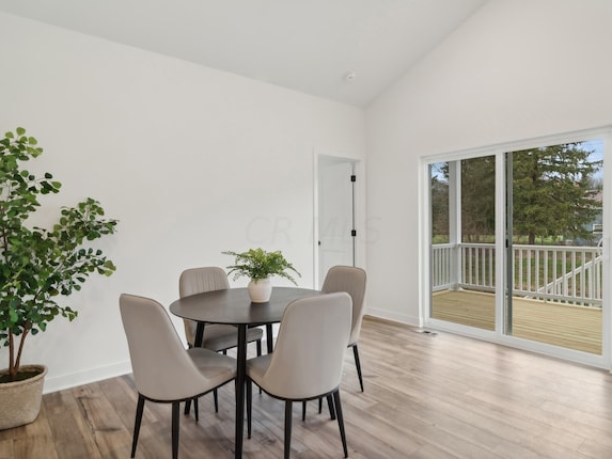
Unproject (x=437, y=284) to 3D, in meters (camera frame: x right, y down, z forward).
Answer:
(1.50, 0.63, 4.35)

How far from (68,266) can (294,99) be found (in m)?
2.73

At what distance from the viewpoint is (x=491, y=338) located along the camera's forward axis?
12.4 feet

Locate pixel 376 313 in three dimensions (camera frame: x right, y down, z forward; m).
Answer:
(0.89, 1.06, 4.84)

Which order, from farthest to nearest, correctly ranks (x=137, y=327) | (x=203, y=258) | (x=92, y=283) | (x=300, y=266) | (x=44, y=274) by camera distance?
(x=300, y=266) → (x=203, y=258) → (x=92, y=283) → (x=44, y=274) → (x=137, y=327)

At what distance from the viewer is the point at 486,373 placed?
9.90 ft

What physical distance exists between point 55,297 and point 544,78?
14.1ft

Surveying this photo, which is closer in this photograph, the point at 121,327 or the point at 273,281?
the point at 121,327

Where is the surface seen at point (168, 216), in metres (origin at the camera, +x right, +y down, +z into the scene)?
(-1.19, -0.11, 3.34)

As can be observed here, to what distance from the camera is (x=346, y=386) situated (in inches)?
111

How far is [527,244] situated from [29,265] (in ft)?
13.1

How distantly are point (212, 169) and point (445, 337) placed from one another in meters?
2.89

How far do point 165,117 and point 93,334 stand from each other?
1.85m

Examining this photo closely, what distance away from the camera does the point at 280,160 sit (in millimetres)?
4096

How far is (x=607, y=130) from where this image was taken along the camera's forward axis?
3.00 meters

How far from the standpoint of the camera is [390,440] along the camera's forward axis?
212 cm

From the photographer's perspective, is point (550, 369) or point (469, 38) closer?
point (550, 369)

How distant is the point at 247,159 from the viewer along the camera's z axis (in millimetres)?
3840

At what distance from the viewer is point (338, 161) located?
5.00m

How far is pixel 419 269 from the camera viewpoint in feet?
14.2

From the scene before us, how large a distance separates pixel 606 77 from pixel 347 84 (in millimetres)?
2360

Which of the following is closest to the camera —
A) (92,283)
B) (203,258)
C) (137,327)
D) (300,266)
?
(137,327)

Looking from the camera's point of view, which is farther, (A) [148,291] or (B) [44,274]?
(A) [148,291]
